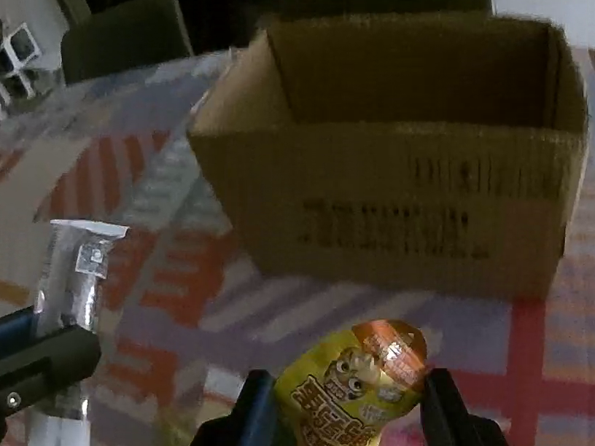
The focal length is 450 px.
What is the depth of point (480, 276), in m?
0.299
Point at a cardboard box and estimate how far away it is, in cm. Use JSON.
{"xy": [401, 189], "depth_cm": 24.9}
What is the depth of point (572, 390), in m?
0.264
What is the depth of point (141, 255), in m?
0.421
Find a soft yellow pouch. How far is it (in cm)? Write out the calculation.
Location: (354, 401)
Endpoints: (291, 426), (427, 358)
Apparent size = sqrt((427 - 291)^2 + (426 - 358)^2) = 152 px
Actual size ≈ 4.1 cm
Distance from the camera = focal length * actual size / apparent size = 450 * 4.1 / 152 = 12.1 cm
